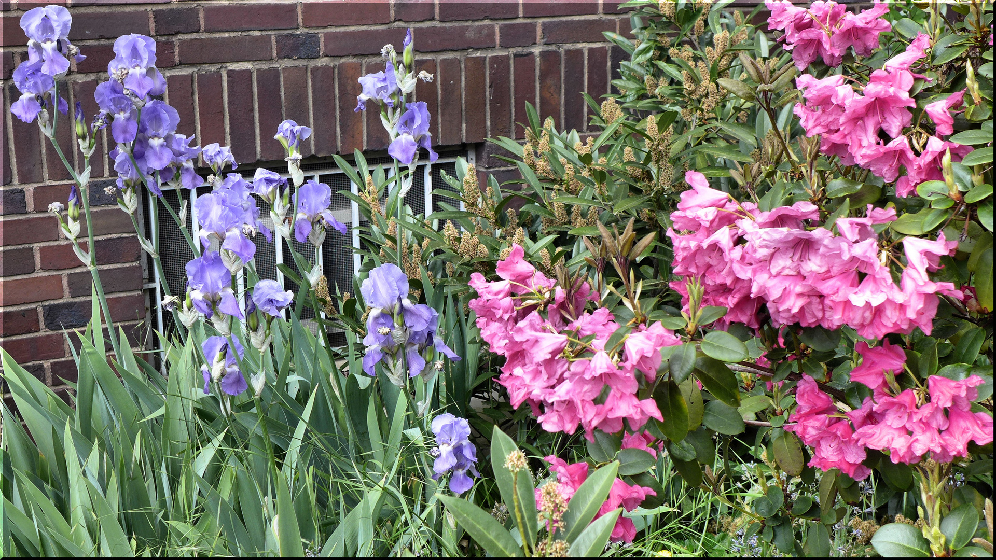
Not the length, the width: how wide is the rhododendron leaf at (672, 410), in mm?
roughly 42mm

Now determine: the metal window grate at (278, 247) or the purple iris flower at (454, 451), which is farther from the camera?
the metal window grate

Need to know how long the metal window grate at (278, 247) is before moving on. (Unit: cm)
roughly 70.2cm

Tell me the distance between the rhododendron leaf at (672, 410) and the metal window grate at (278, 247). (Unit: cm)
roughly 128.6cm

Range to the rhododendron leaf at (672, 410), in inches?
roughly 47.9in

